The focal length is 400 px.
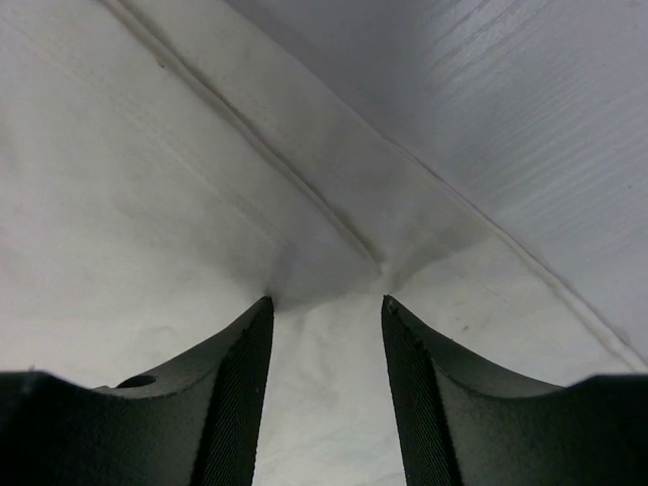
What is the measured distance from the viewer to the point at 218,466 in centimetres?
7.9

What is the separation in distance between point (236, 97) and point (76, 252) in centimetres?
8.4

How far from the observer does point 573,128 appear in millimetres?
108

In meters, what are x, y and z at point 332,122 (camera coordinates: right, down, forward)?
(0.000, -0.034, 0.107)

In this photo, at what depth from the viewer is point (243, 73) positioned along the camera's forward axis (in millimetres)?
98

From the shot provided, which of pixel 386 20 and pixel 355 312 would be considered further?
pixel 355 312

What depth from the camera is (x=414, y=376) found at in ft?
0.325

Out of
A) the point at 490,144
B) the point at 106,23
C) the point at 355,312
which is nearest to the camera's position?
the point at 106,23

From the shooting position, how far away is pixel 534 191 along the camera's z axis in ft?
0.401

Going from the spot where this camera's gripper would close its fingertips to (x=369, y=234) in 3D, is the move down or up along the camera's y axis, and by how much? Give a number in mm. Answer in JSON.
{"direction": "up", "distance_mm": 23}

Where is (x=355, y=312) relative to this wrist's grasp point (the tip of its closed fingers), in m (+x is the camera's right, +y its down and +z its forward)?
(0.011, 0.008, 0.016)

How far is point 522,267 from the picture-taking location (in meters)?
0.146

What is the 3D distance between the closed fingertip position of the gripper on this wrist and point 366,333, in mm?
37

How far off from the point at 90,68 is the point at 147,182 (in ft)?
0.110

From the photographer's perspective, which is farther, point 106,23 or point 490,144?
point 490,144

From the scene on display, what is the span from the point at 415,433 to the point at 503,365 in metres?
0.115

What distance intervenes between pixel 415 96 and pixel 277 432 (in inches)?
8.97

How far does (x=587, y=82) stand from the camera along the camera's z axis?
0.325 feet

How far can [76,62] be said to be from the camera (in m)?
0.095

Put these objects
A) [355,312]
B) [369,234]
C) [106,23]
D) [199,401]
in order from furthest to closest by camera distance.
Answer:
1. [355,312]
2. [369,234]
3. [106,23]
4. [199,401]

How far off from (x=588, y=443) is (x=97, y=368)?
0.700 feet

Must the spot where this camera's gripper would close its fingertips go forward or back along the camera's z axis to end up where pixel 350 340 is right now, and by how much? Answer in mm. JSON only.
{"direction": "forward", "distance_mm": 30}

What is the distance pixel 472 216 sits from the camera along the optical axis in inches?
5.09

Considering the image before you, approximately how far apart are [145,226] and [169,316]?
0.050m

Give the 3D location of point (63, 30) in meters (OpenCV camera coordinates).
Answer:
(-0.062, -0.050, 0.091)

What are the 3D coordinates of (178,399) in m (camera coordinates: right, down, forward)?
(-0.024, 0.023, 0.061)

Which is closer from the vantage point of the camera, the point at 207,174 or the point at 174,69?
the point at 174,69
